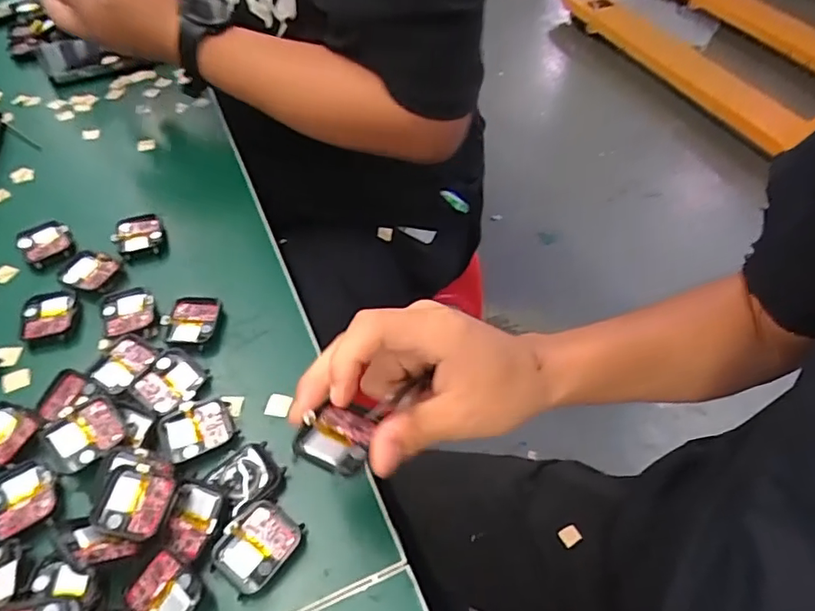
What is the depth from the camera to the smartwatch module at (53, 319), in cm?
41.0
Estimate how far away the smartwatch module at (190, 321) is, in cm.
40.8
